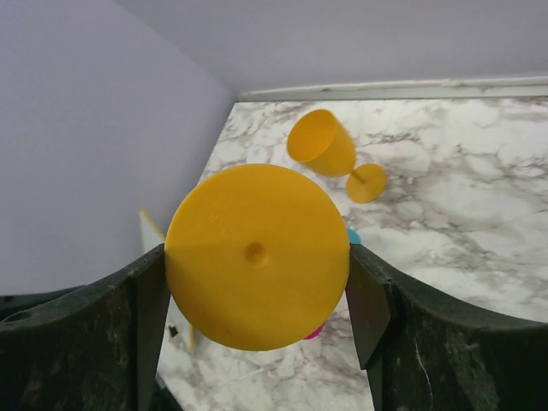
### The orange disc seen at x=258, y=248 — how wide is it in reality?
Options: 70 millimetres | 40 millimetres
70 millimetres

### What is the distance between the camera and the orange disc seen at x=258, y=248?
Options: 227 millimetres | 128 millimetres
128 millimetres

